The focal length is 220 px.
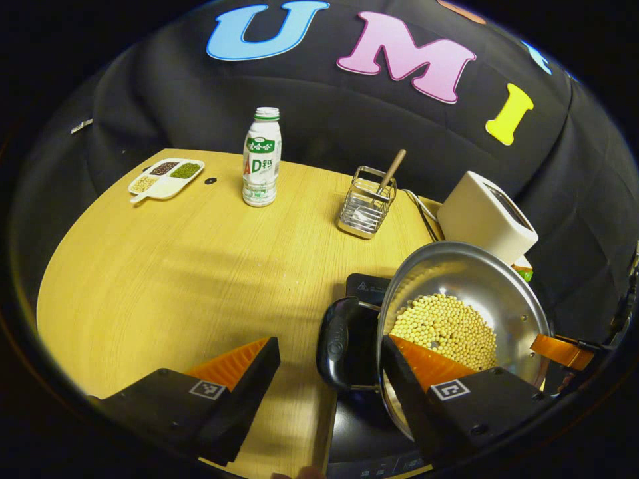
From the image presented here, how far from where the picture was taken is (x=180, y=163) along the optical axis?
1.362ft

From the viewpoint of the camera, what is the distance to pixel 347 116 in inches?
19.08

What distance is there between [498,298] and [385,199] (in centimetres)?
24.3

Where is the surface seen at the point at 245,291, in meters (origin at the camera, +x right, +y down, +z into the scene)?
(-0.098, 0.077, 0.263)

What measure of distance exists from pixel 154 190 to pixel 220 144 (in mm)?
283

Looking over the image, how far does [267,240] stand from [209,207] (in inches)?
5.73

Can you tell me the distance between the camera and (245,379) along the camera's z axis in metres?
0.08

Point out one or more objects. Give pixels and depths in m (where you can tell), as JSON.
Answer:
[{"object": "divided snack tray", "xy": [164, 178], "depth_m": 0.366}, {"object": "wooden table", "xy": [168, 279], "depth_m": 0.241}, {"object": "bottle", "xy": [261, 158], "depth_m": 0.307}, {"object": "wire utensil holder", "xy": [365, 203]}]

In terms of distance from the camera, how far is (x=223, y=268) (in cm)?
28.1

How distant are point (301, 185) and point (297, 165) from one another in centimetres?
10.8

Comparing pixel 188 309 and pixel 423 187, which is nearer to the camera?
pixel 188 309

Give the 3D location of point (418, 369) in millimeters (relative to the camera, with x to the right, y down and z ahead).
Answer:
(54, 81, 87)

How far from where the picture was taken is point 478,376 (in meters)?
0.06

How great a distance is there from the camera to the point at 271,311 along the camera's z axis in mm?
250

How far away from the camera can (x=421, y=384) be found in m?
0.07

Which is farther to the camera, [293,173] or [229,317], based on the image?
[293,173]

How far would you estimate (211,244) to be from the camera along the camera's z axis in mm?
305

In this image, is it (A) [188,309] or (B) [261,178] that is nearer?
(A) [188,309]
